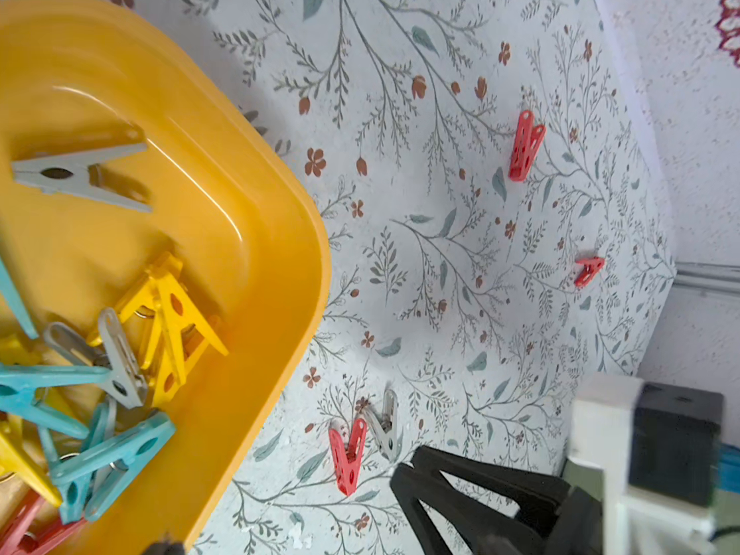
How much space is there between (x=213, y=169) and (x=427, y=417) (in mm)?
284

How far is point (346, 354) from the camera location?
1.076ft

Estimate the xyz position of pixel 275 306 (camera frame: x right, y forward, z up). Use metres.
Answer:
(-0.052, 0.239, -0.015)

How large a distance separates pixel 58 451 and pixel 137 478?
40mm

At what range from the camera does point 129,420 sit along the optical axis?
22.2 cm

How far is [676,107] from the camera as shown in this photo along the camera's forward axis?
0.594 meters

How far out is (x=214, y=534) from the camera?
27.2 cm

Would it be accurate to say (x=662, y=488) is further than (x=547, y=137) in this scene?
No

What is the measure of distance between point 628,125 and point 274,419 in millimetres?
552

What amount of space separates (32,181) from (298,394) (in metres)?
0.191

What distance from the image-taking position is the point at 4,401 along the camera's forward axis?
0.548ft

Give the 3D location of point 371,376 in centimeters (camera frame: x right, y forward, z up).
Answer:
(-0.1, 34.9, -7.5)

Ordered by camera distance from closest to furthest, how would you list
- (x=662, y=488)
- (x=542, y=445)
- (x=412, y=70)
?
(x=662, y=488) → (x=412, y=70) → (x=542, y=445)

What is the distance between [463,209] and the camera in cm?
39.5

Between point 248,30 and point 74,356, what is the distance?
181 mm

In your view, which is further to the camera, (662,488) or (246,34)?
(246,34)

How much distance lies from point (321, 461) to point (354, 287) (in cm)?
12.6

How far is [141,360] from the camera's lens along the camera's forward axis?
0.219 meters

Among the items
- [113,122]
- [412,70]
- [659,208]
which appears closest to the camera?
[113,122]

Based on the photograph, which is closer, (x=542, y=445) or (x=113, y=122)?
(x=113, y=122)

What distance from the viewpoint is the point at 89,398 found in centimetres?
20.9

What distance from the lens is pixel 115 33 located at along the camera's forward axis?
153 millimetres

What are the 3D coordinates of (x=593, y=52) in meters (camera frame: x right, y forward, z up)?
(0.232, 0.505, 0.219)
